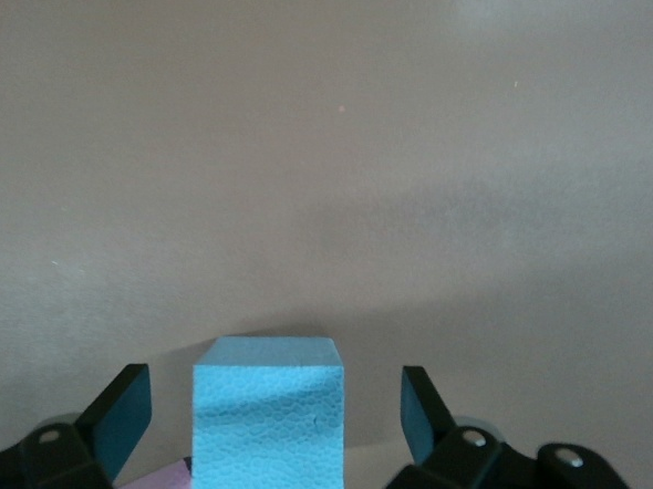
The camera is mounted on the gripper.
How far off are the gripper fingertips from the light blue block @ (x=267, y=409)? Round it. 1 cm
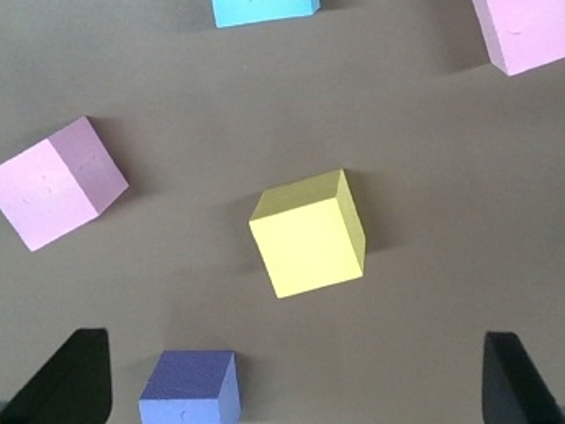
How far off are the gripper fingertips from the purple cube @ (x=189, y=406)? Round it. 35 cm
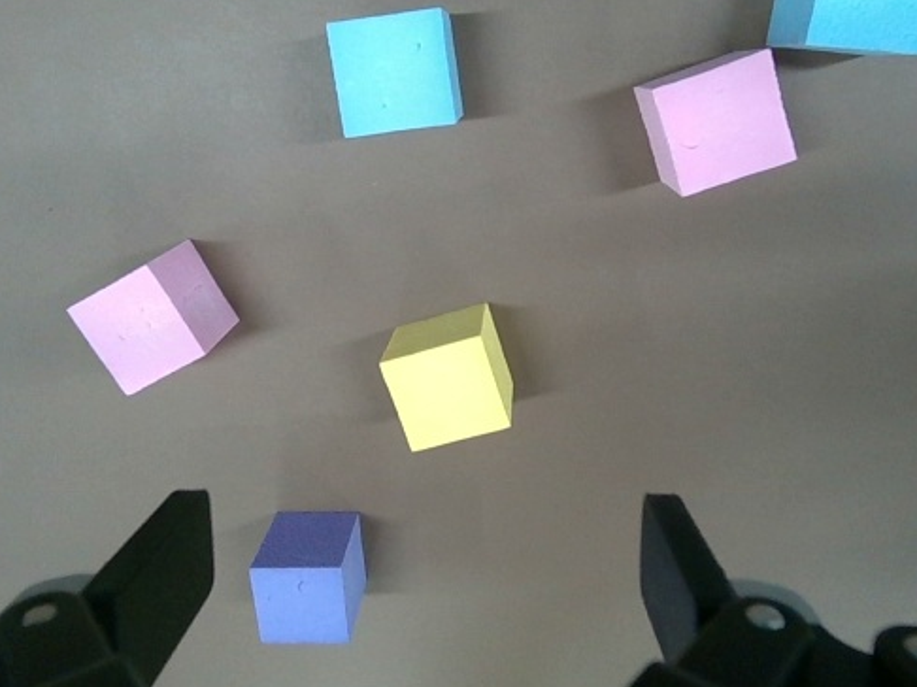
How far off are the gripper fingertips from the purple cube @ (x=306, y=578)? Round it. 35 cm
